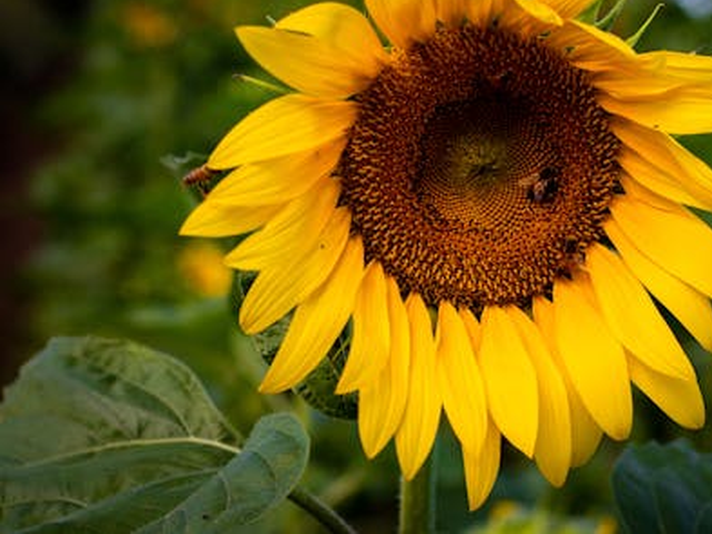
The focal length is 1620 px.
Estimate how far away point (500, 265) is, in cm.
65.5
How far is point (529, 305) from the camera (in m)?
0.647
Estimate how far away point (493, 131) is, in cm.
69.4
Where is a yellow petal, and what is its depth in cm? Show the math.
Position in the image: (419, 393)
Opposite edges: (413, 476), (419, 295)
Apparent span = √((419 - 413)² + (476 - 295)²) = 181 px
Physical span ≈ 6.5 cm
Distance from the camera = focal length × physical span / apparent span = 1620 × 6.5 / 181 = 58.2 cm
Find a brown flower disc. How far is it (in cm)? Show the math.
Position in the image: (477, 169)
Opposite edges: (433, 303), (517, 38)
Apparent span = √((517 - 433)² + (303 - 38)²) = 278 px
Physical span ≈ 11.2 cm
Distance from the camera = focal length × physical span / apparent span = 1620 × 11.2 / 278 = 65.3 cm
